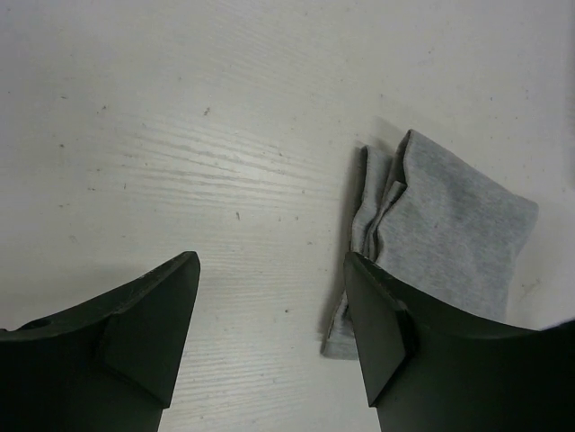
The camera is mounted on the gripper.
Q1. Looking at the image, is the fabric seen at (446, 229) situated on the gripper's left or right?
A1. The fabric seen at (446, 229) is positioned to the gripper's right.

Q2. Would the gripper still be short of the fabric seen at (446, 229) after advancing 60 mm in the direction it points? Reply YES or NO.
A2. YES

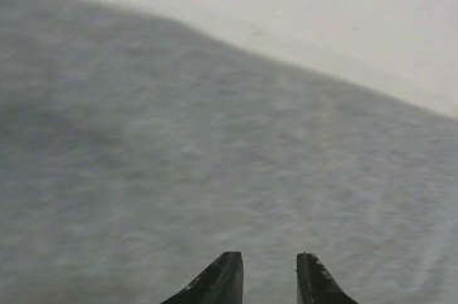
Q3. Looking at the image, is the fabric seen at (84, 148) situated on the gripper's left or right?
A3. The fabric seen at (84, 148) is positioned to the gripper's left.

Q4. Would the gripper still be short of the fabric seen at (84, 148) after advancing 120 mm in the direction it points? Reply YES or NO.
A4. NO

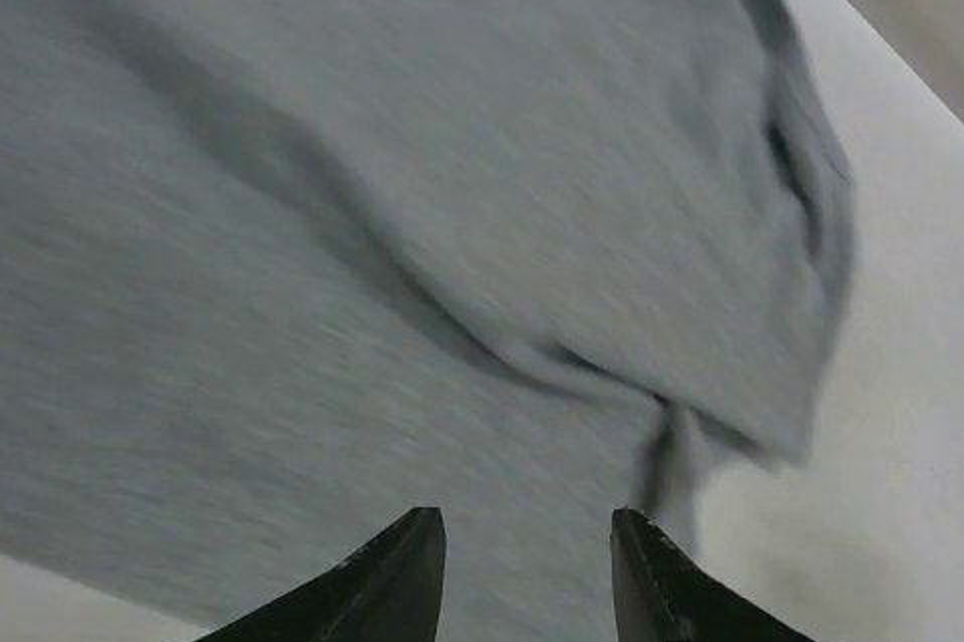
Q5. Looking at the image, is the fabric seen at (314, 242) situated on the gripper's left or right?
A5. The fabric seen at (314, 242) is positioned to the gripper's left.

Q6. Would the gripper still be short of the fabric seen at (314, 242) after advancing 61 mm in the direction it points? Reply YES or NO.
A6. YES

